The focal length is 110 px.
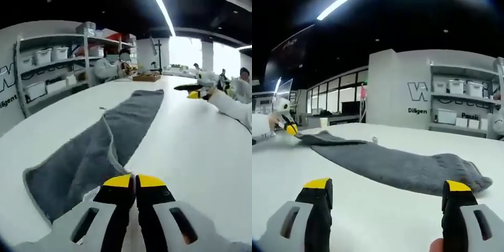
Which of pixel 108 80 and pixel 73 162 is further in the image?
pixel 108 80

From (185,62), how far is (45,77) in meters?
5.79

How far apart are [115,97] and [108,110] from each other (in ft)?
0.80

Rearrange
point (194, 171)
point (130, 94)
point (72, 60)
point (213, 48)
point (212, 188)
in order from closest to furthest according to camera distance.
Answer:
point (212, 188)
point (194, 171)
point (130, 94)
point (72, 60)
point (213, 48)

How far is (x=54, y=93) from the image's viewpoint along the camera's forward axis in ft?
5.54

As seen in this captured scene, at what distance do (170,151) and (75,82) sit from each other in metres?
2.61

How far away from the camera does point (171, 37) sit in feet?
13.23

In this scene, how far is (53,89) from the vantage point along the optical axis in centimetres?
172.6

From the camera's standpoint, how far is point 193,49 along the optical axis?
3799mm

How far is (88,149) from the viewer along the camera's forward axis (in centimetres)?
24.2

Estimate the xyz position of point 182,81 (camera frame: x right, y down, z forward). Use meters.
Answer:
(0.695, -0.563, 1.180)

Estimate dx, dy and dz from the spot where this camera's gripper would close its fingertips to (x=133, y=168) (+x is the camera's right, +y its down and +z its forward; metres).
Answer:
(0.008, 0.032, 0.079)

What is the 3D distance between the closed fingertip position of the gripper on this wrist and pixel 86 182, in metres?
0.10

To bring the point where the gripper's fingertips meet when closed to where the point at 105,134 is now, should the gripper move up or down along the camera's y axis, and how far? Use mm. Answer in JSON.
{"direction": "up", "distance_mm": 29}

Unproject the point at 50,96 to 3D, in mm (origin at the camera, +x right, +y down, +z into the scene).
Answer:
(-1382, -530, 1624)

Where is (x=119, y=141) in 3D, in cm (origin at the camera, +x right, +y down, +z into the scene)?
(-1.5, 3.6, 26.4)

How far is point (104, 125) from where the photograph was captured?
1.096 ft

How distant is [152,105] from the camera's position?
455 mm

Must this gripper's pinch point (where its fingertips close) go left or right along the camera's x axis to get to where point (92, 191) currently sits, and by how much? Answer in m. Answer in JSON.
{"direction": "left", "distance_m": 0.061}

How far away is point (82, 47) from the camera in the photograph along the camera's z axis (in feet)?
7.69

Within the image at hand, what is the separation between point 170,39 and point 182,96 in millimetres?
5811

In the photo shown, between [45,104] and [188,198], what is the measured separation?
2665mm

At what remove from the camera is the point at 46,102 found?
1941 millimetres

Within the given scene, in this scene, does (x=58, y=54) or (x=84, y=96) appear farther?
(x=58, y=54)

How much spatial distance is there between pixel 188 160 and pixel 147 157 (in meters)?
0.09

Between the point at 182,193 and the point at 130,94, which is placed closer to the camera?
the point at 182,193

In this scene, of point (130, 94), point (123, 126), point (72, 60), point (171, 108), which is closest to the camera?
point (123, 126)
